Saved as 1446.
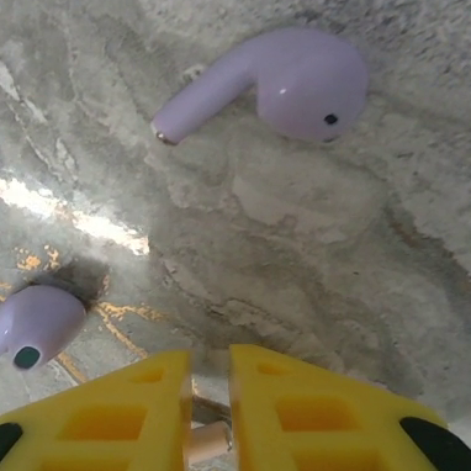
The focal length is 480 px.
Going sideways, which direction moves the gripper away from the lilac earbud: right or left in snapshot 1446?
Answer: Left.
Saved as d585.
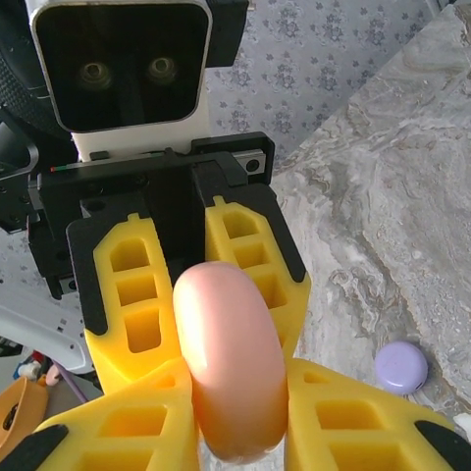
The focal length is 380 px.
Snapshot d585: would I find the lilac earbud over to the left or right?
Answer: Right.
